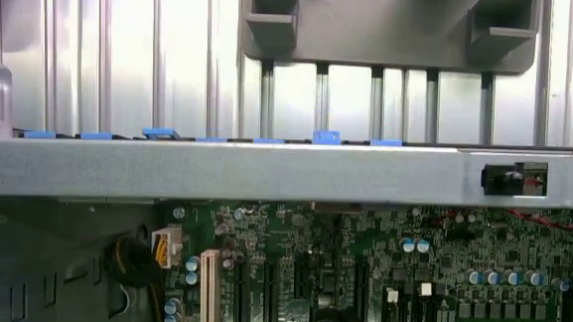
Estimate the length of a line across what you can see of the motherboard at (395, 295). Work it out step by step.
Actual span ≈ 27.3 cm
Edges: (165, 286), (561, 302)
Span in the image = √((561 - 165)² + (302 - 286)²) = 396 px
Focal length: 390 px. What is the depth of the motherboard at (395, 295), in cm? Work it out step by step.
Distance = focal length × actual span / span in the image = 390 × 27.3 / 396 = 26.9 cm
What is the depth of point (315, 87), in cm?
28.0
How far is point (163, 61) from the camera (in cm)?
27.8
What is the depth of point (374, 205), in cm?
11.8
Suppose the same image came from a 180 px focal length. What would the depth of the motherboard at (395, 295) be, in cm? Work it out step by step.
Distance = focal length × actual span / span in the image = 180 × 27.3 / 396 = 12.4 cm
